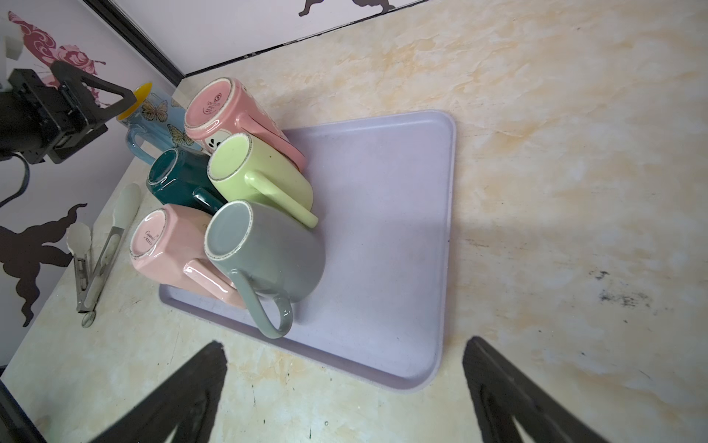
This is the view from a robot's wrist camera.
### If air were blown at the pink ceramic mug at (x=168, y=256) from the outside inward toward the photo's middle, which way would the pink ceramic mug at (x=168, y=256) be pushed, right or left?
Right.

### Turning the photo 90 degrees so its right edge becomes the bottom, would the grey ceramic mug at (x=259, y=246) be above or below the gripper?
Above.

